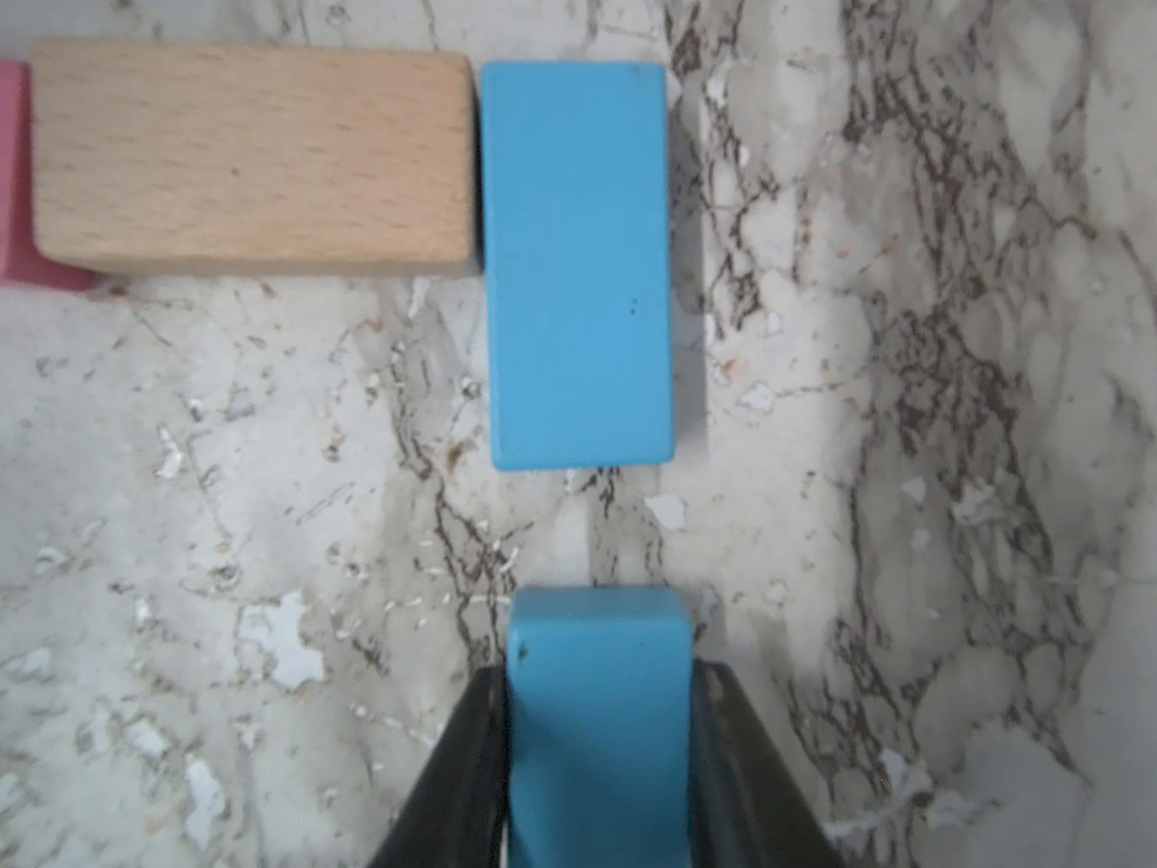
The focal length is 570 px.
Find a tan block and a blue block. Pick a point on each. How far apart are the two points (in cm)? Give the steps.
Tan block: at (222, 159), depth ~ 8.2 cm
Blue block: at (575, 123), depth ~ 8.7 cm
Offset across the image ~ 5.1 cm
Depth offset = 8.7 - 8.2 = 0.5 cm
Distance = sqrt(offset across the image**2 + depth offset**2) = sqrt(5.1**2 + 0.5**2) = 5.1 cm
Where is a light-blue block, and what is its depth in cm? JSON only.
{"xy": [597, 667], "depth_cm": 8.7}
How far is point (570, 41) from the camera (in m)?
0.10
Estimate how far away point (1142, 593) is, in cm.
11.3
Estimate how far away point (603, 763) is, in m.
0.09
